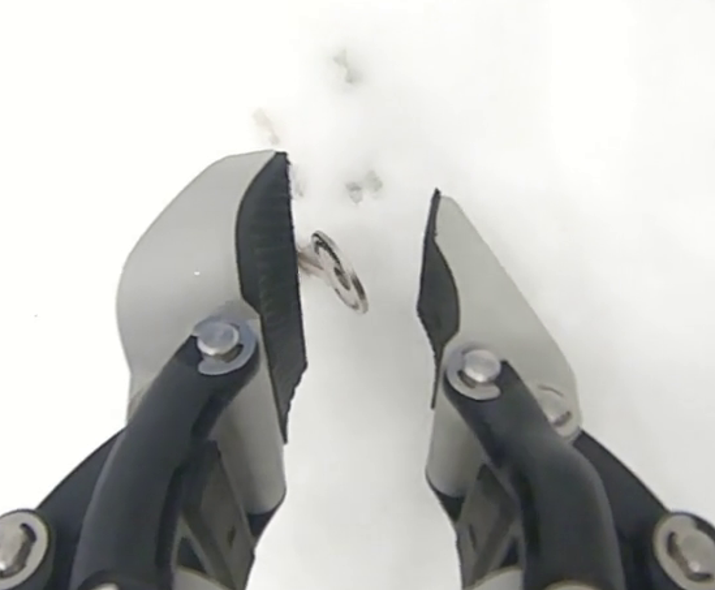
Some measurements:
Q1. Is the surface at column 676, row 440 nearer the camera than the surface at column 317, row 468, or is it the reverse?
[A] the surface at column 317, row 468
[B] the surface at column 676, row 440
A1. B

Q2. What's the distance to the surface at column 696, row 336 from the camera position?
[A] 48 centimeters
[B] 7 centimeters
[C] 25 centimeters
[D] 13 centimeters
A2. D

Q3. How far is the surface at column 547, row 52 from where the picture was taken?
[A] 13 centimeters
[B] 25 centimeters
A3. A

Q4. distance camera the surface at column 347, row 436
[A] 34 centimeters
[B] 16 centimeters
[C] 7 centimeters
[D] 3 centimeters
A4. B

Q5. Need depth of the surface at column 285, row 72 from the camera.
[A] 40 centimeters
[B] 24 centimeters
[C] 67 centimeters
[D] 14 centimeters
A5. D

